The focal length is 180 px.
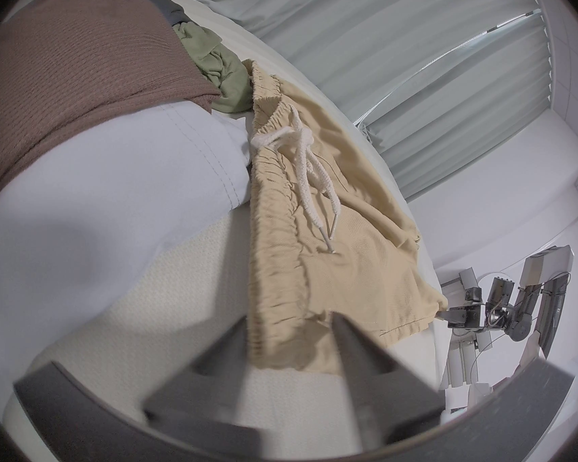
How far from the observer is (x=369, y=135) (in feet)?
4.007

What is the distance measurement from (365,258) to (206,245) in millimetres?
141

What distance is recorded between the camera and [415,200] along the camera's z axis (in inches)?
72.72

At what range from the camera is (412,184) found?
1695 mm

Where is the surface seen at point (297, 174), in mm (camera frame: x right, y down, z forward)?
(6, -40, 120)

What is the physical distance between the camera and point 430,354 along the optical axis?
0.263 m

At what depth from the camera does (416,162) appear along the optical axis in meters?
1.445

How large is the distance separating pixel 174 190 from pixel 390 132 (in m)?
1.606

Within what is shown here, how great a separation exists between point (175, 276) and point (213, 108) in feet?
0.503

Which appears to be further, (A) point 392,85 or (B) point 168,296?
(A) point 392,85

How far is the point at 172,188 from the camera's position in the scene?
0.062 m

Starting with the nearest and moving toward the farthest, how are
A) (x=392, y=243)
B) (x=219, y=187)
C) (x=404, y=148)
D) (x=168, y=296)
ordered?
(x=168, y=296), (x=219, y=187), (x=392, y=243), (x=404, y=148)

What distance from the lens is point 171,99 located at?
63mm

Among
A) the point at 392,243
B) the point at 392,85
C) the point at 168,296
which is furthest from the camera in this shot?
the point at 392,85

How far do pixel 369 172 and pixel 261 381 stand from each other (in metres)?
0.227

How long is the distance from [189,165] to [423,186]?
2.363 m

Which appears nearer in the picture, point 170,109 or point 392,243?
point 170,109

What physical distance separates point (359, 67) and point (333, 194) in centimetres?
122.1

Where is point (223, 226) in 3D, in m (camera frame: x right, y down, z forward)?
(-0.037, -0.003, 0.096)

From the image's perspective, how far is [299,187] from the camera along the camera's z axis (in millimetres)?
120

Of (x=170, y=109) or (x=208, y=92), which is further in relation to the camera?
(x=208, y=92)

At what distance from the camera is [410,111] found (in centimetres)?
97.8

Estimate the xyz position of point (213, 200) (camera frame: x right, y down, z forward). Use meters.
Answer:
(-0.038, -0.015, 0.083)
